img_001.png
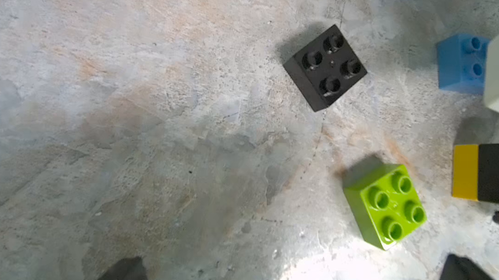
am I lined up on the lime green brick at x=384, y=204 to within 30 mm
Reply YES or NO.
NO
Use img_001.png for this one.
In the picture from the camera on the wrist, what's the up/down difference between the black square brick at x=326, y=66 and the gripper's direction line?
up 26 mm
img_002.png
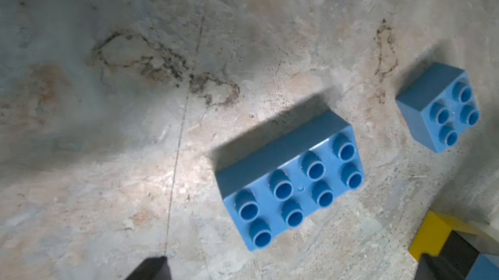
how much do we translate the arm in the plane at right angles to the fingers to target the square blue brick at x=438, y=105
right 73 mm / up 14 mm
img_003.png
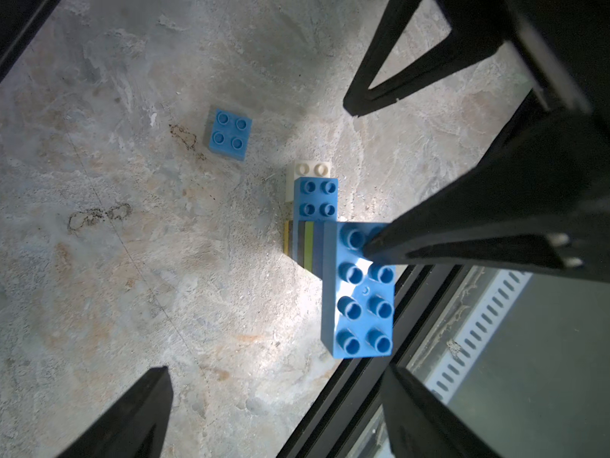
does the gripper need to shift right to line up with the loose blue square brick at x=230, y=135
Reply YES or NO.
NO
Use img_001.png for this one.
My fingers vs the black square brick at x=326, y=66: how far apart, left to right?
right 18 mm
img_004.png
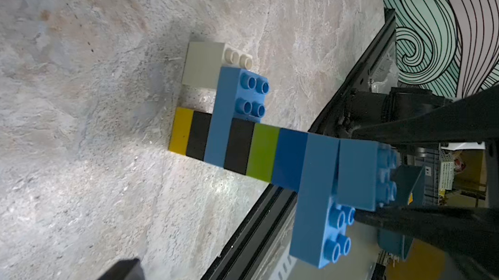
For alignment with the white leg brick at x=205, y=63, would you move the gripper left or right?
left
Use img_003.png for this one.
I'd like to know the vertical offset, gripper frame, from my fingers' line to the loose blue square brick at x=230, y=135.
up 58 mm
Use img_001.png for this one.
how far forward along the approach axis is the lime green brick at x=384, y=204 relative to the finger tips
57 mm
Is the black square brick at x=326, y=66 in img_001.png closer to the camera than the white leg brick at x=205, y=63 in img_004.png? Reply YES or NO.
YES
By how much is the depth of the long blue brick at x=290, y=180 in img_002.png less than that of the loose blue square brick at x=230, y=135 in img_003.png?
92 mm
